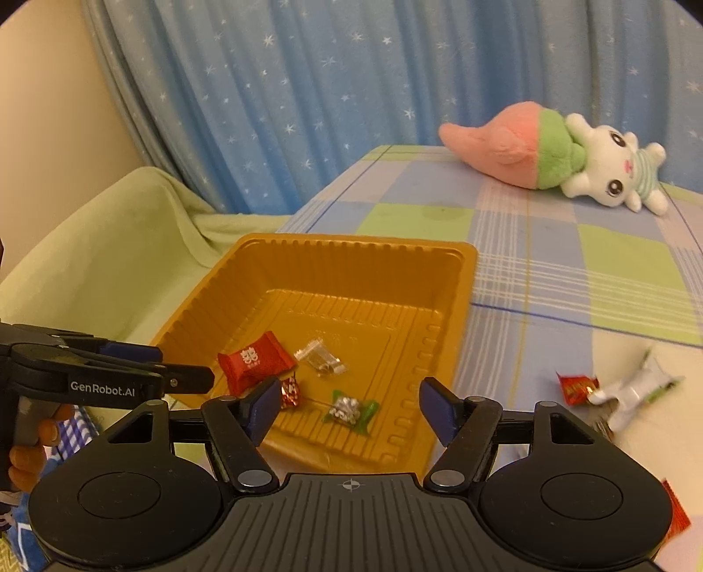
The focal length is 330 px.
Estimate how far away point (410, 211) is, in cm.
45.5
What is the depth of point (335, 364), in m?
0.287
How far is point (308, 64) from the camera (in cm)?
65.1
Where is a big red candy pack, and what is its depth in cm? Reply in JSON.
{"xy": [252, 360], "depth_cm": 29.0}
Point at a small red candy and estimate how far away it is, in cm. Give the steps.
Position in the image: (291, 392)
Opposite edges: (289, 377), (292, 407)
Size in pixels = √((292 − 289)² + (407 − 377)²) = 30 px
Physical size ≈ 2.6 cm
Distance = focal length × physical size ÷ size in pixels = 330 × 2.6 ÷ 30 = 28.6 cm
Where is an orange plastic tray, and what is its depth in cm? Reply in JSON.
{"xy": [462, 304], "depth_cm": 23.2}
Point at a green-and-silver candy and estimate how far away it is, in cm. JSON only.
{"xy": [349, 408], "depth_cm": 24.8}
